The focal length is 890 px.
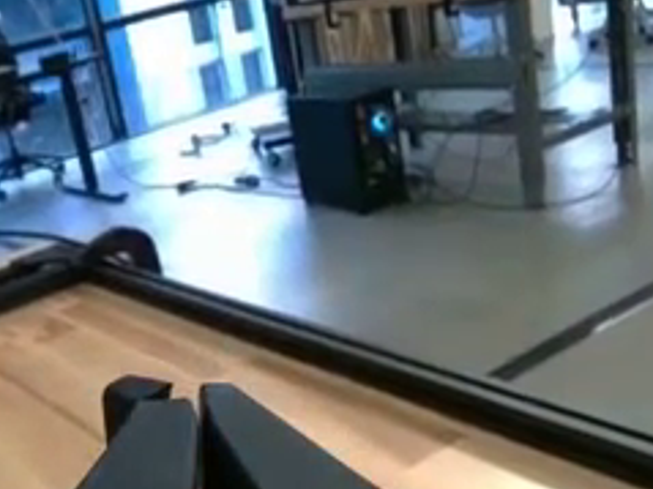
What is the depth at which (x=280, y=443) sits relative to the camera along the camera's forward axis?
87 mm

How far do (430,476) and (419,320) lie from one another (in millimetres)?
2227

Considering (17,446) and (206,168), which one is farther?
(206,168)

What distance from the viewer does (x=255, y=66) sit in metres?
5.393

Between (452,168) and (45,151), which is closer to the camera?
(452,168)

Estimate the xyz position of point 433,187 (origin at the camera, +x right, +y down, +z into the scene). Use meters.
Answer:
(0.407, -0.230, 3.795)

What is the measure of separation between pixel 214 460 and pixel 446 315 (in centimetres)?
261.1

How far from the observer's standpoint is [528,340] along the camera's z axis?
96.64 inches

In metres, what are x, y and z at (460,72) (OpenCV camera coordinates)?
(0.472, -0.635, 3.515)

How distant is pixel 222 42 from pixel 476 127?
85.83 inches

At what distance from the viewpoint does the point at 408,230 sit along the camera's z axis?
3426 mm

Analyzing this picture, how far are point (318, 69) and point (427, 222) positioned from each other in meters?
0.952

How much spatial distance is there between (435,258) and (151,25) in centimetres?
271.7

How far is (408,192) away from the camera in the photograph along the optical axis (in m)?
3.830

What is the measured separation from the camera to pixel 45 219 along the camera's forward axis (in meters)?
4.294

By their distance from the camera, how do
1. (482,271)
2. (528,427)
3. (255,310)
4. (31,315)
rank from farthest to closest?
(482,271) → (31,315) → (255,310) → (528,427)

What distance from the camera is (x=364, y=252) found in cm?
327.2

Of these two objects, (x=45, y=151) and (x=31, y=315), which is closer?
(x=31, y=315)

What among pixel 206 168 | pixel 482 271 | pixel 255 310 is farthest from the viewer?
pixel 206 168

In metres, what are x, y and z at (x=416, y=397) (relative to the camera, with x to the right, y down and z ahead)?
(0.047, 0.084, 0.508)

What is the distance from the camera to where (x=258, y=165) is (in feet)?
15.090

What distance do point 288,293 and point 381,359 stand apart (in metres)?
2.476

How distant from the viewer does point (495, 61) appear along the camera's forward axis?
3.421 m
